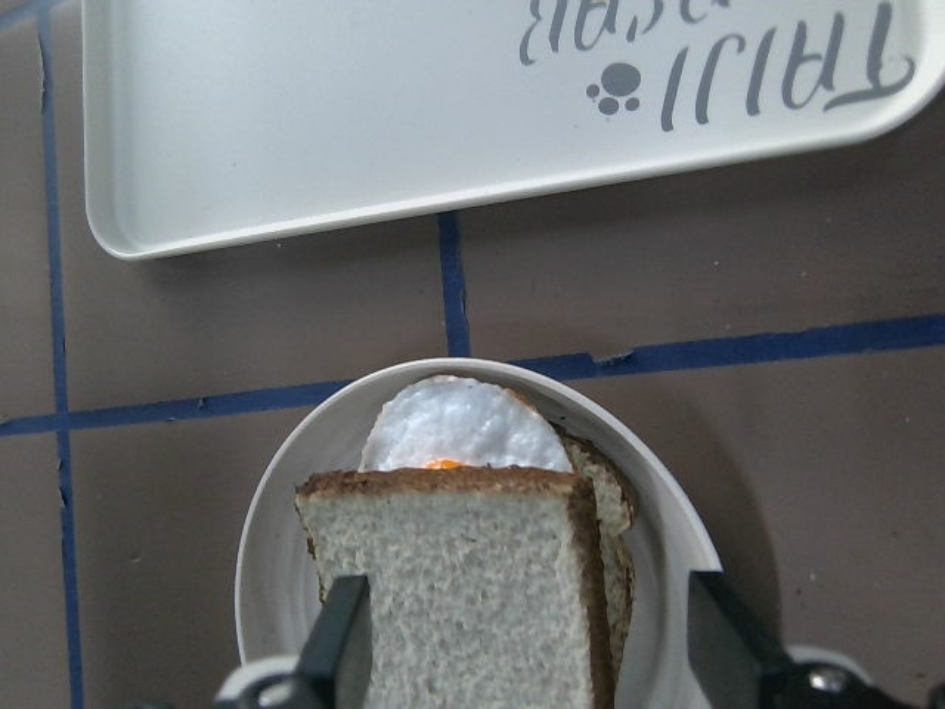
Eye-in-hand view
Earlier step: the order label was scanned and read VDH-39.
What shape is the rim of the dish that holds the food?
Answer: Round
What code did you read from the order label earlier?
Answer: The order label read VDH-39.
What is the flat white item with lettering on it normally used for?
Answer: Carrying or serving things
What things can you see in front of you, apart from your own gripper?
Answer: A white tray, a round dish, bread slices, a fried egg and blue lines on a brown surface
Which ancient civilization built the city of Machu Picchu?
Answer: The Inca
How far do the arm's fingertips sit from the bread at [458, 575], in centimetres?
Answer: 7.4 centimetres.
